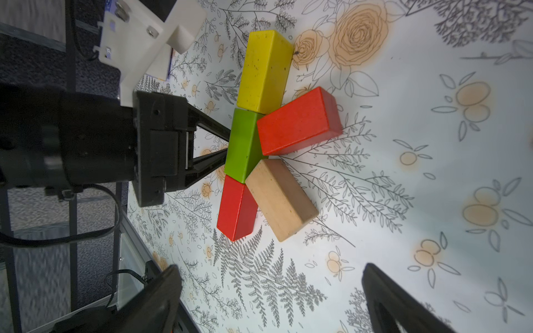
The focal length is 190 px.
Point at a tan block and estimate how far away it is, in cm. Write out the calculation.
Pixel: (289, 211)
Edge pixels: (256, 166), (300, 229)
Span in pixels = √((300 − 256)² + (229 − 166)²) = 77 px
Real span ≈ 6.0 cm
Distance = focal length × real span ÷ span in pixels = 190 × 6.0 ÷ 77 = 14.8 cm
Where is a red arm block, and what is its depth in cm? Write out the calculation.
Pixel: (237, 212)
Edge pixels: (232, 241), (242, 183)
Span in pixels = √((242 − 232)² + (241 − 183)²) = 59 px
Real span ≈ 5.6 cm
Distance = focal length × real span ÷ span in pixels = 190 × 5.6 ÷ 59 = 18.0 cm
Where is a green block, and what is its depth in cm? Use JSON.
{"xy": [245, 154], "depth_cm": 16.9}
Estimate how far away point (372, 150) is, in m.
0.133
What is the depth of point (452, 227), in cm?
10.9
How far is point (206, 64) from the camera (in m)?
0.250
